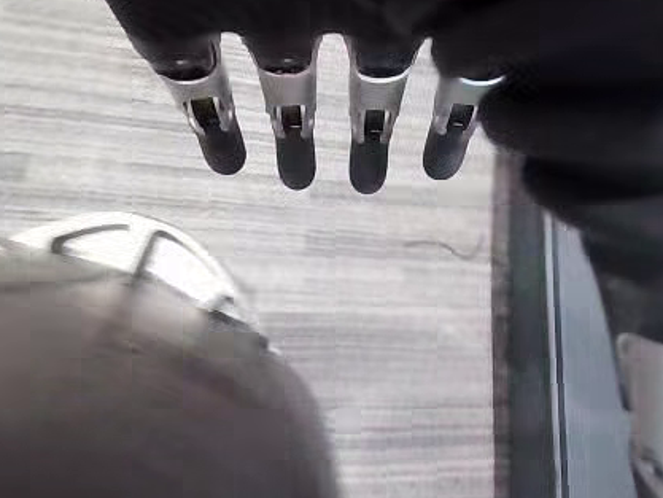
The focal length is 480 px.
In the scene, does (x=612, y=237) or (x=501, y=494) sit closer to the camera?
(x=612, y=237)

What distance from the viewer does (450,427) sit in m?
0.608

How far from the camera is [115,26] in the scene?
1.894 feet

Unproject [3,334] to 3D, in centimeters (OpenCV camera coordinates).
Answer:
(-10.6, 2.8, 15.8)

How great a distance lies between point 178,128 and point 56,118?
0.126 m

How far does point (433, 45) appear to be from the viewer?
7.7 centimetres

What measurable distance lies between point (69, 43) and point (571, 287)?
2.067 ft

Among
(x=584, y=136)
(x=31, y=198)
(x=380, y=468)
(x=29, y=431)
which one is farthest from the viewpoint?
(x=380, y=468)

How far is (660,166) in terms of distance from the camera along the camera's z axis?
57 mm

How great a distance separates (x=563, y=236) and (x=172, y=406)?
1.716ft

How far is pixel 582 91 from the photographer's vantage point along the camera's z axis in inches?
2.43

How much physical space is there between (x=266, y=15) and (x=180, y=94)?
58 millimetres

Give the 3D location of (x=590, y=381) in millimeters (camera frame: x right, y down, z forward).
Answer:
(309, 157, 550)

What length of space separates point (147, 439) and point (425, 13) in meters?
0.136

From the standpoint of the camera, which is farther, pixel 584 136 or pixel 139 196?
pixel 139 196

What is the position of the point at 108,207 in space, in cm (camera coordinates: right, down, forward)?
(-24.6, -4.4, 55.2)

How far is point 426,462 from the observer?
0.599 meters

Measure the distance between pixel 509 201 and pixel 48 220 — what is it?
56.2 cm

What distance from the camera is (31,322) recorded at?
174 millimetres

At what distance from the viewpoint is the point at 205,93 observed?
0.441 ft

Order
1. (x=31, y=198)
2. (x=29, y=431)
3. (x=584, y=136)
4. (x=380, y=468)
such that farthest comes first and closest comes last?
(x=380, y=468) → (x=31, y=198) → (x=29, y=431) → (x=584, y=136)

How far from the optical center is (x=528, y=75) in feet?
0.217

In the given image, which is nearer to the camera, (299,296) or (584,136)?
(584,136)
